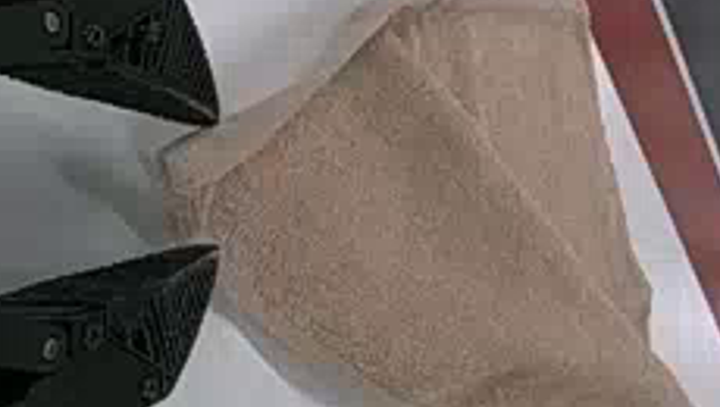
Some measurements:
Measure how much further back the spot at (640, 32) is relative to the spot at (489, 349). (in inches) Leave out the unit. 90.4
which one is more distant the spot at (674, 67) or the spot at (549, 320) spot at (674, 67)
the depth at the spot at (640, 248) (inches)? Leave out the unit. 17.8
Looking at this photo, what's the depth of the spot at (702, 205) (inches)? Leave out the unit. 112.6
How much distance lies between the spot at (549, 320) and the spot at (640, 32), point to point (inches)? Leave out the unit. 103.0
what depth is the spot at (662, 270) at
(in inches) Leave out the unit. 18.6
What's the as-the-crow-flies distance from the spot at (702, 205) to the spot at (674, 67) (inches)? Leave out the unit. 24.8
